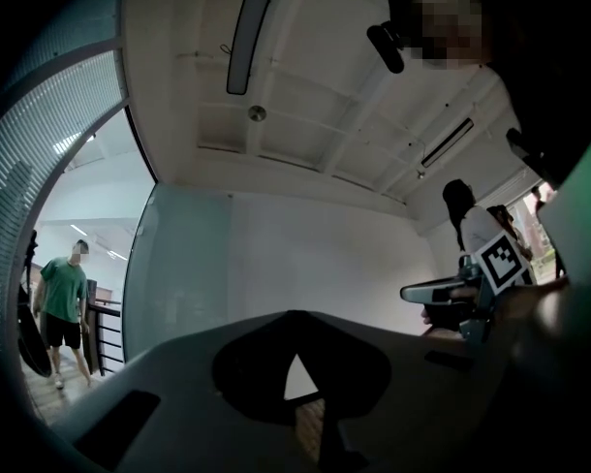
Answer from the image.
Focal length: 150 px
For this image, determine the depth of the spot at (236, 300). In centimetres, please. 128 cm.
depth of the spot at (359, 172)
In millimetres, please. 2930 mm.
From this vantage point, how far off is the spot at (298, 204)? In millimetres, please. 2037 mm.
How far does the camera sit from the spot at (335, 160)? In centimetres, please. 242 cm.
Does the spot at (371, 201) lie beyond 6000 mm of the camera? No.
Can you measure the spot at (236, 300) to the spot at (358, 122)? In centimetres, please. 282 cm.
